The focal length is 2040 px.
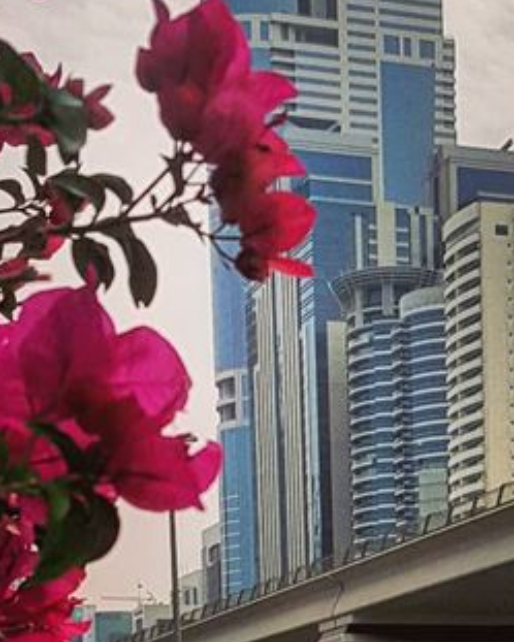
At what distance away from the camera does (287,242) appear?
189 cm

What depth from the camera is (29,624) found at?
2.14m

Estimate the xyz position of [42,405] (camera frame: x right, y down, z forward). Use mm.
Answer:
(-170, 67, 1620)

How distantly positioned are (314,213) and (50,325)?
323mm

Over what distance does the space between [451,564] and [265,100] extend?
4962 centimetres

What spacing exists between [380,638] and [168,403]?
2282 inches

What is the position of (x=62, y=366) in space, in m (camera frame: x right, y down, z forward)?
(-0.15, 0.04, 1.62)

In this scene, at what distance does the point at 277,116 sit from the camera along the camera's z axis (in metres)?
1.86

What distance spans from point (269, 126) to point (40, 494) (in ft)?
1.43

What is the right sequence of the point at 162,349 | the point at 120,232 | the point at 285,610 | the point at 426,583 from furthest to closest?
the point at 285,610 > the point at 426,583 > the point at 120,232 > the point at 162,349

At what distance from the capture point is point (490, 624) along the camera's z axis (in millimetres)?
60416

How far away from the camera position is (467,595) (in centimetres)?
5549

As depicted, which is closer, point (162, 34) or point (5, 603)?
point (162, 34)

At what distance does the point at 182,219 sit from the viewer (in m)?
1.89

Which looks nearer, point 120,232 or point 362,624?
point 120,232

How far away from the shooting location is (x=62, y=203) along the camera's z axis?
2.25 metres

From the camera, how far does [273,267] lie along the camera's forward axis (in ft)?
6.35

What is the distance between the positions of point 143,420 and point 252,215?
321 millimetres

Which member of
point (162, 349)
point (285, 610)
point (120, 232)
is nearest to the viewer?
point (162, 349)

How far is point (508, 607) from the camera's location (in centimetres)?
5888

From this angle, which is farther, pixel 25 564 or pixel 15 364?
pixel 25 564

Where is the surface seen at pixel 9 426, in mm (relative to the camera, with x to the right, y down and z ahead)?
(-200, 85, 1650)

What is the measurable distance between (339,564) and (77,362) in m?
57.6
